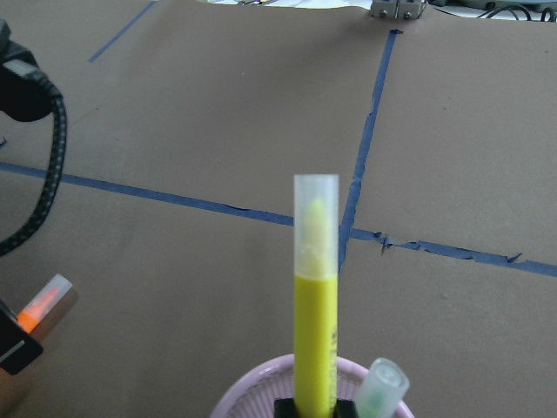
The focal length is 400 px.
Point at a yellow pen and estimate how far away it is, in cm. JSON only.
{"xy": [316, 191], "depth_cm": 12.6}
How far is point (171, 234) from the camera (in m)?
0.354
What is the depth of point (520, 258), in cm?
31.0
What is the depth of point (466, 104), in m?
0.434
